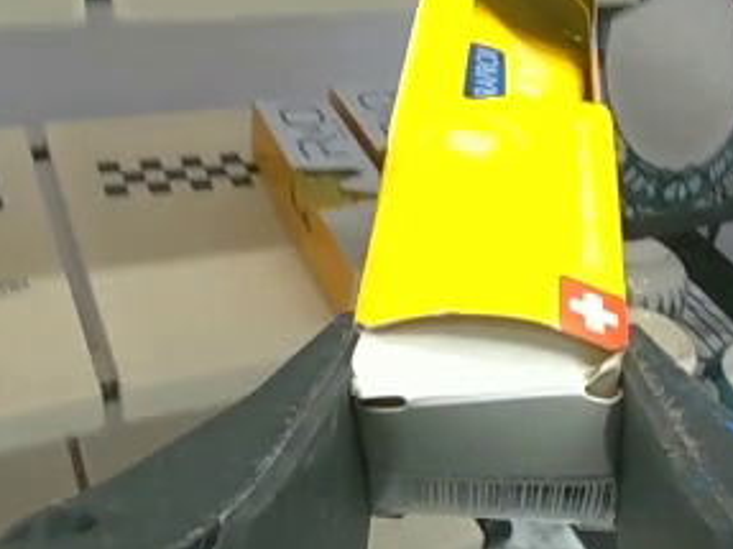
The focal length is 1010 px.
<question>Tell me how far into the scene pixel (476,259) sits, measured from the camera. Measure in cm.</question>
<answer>about 13.4 cm</answer>
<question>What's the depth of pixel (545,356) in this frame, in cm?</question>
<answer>about 12.4 cm</answer>
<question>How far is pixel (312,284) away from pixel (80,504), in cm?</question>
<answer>about 46.3 cm</answer>
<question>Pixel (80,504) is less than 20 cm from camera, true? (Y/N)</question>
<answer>Y</answer>
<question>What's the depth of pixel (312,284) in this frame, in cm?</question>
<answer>about 54.7 cm</answer>
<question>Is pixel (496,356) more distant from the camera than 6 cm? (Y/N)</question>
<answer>Y</answer>
